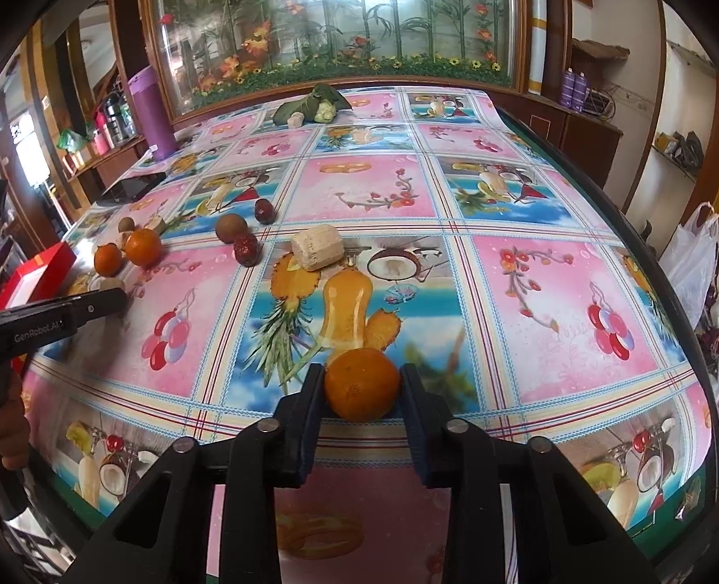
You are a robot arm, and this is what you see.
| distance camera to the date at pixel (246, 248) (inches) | 7.1 |
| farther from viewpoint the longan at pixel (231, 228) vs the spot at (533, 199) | spot at (533, 199) |
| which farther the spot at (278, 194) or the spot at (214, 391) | spot at (278, 194) |
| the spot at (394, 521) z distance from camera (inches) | 3.2 |
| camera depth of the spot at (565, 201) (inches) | 9.0 |
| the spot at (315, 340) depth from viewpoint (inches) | 5.7 |
